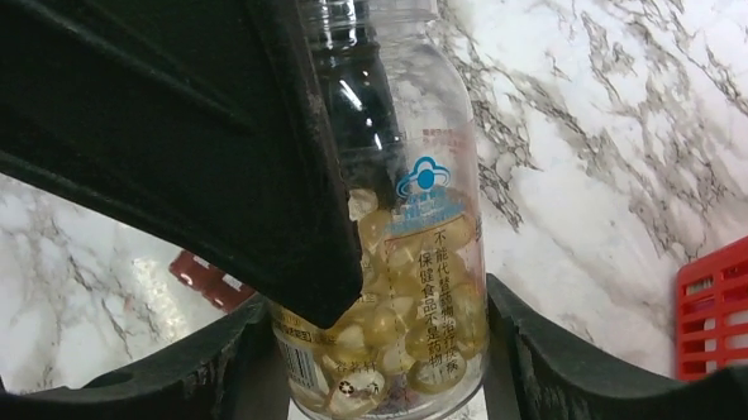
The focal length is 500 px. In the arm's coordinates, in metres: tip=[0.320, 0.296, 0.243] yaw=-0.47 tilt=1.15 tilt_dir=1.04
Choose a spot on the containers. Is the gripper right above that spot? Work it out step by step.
Containers: at (206, 278)
Going straight down, the gripper lands at: (388, 285)
Offset right in the image ≈ -0.108 m
Offset up in the image ≈ 0.035 m
Image right, in the arm's axes = (cos(yaw), sin(yaw)) = (cos(-0.47), sin(-0.47)) = (0.892, -0.453)
Image up, in the arm's axes = (-sin(yaw), cos(yaw)) = (0.453, 0.892)
Move = offset right × image right + offset up × image up = -0.108 × (0.892, -0.453) + 0.035 × (0.453, 0.892) = (-0.080, 0.080) m
Goal = tip + move = (0.320, 0.296) + (-0.080, 0.080) = (0.240, 0.376) m
Length of the move = √((-0.080)² + 0.080²) = 0.113 m
Lined up (within 0.02 m)? 0.113 ≥ 0.02, so no
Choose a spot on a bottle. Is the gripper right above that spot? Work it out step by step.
Bottle: at (424, 117)
Going straight down, the gripper lands at: (388, 285)
Offset right in the image ≈ 0.003 m
Offset up in the image ≈ 0.025 m
Image right, in the arm's axes = (cos(yaw), sin(yaw)) = (cos(-0.47), sin(-0.47)) = (0.892, -0.453)
Image up, in the arm's axes = (-sin(yaw), cos(yaw)) = (0.453, 0.892)
Move = offset right × image right + offset up × image up = 0.003 × (0.892, -0.453) + 0.025 × (0.453, 0.892) = (0.014, 0.021) m
Goal = tip + move = (0.320, 0.296) + (0.014, 0.021) = (0.334, 0.317) m
Length of the move = √(0.014² + 0.021²) = 0.025 m
Lined up (within 0.02 m)? 0.025 ≥ 0.02, so no
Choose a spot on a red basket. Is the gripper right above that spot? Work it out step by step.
Red basket: at (747, 306)
Going straight down, the gripper lands at: (388, 285)
Offset right in the image ≈ 0.230 m
Offset up in the image ≈ 0.007 m (measured in the arm's xy plane; from this camera angle, the point appears below the landing spot)
Image right, in the arm's axes = (cos(yaw), sin(yaw)) = (cos(-0.47), sin(-0.47)) = (0.892, -0.453)
Image up, in the arm's axes = (-sin(yaw), cos(yaw)) = (0.453, 0.892)
Move = offset right × image right + offset up × image up = 0.230 × (0.892, -0.453) + 0.007 × (0.453, 0.892) = (0.208, -0.098) m
Goal = tip + move = (0.320, 0.296) + (0.208, -0.098) = (0.528, 0.198) m
Length of the move = √(0.208² + (-0.098)²) = 0.230 m
Lined up (within 0.02 m)? 0.230 ≥ 0.02, so no
